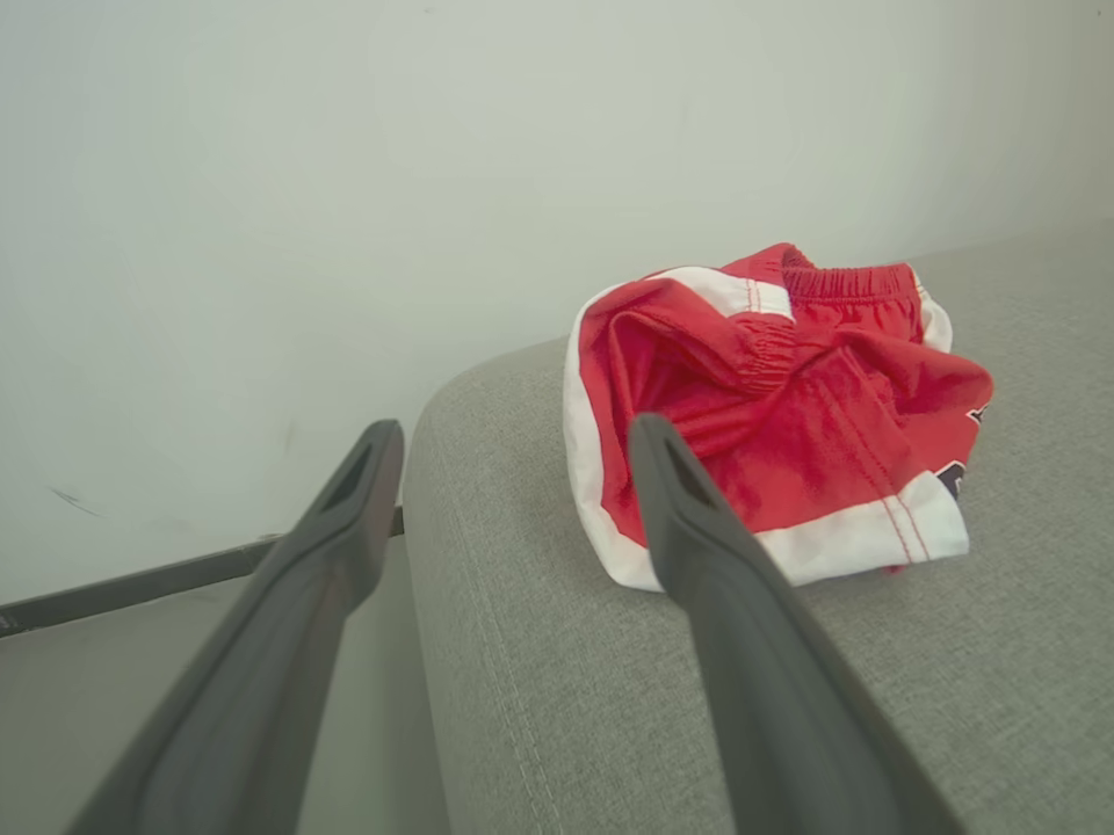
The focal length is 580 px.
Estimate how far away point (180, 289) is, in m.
0.618
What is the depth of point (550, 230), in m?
0.669
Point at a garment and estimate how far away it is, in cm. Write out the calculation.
Position in the image: (782, 355)
Endpoints: (567, 452), (990, 379)
Span in the image = sqrt((990 - 567)^2 + (452 - 379)^2) = 429 px
True span: about 17.5 cm
Distance = focal length * true span / span in the image = 580 * 17.5 / 429 = 23.7 cm
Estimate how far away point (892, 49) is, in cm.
63.3
